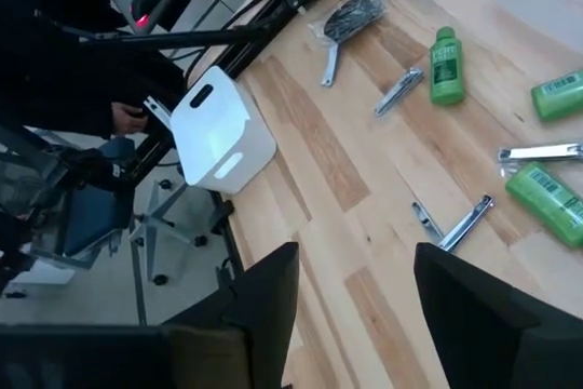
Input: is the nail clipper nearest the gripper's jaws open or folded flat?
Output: it's open, with its lever swung out.
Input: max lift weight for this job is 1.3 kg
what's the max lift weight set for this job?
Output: 1.3 kg
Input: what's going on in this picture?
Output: a gripper is over a wooden table with green bottles, nail clippers, a wrapped brush and a white bin on it, with a chair and part of a person off to the side.
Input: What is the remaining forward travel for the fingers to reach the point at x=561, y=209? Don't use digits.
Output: nineteen centimetres
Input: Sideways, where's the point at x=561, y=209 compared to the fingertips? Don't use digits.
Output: twenty centimetres to the right
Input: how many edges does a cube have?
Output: 12 edges
